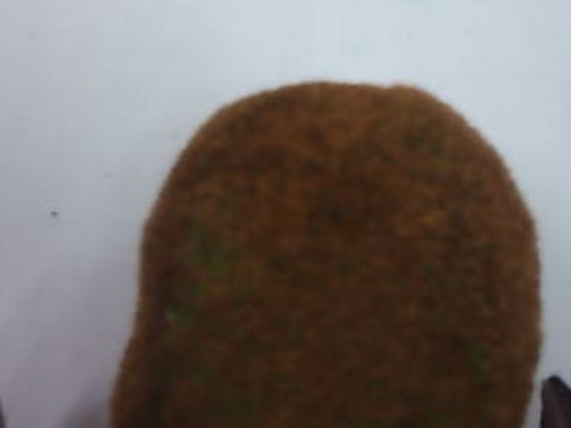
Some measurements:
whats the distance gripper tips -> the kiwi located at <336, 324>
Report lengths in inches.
Approximately 0.8in.
